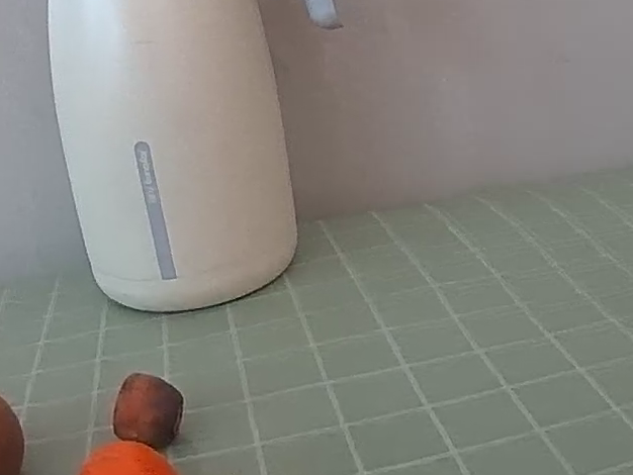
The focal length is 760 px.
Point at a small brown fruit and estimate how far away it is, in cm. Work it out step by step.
Pixel: (146, 405)
Opposite edges: (115, 401), (180, 419)
Apparent size = √((180 − 115)² + (419 − 401)²) = 67 px
Physical size ≈ 2.7 cm
Distance = focal length × physical size ÷ apparent size = 760 × 2.7 ÷ 67 = 30.6 cm
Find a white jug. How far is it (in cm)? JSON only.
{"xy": [157, 40], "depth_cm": 35.4}
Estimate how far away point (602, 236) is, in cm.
43.4
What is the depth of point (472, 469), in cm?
27.3
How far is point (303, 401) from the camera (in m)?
0.33
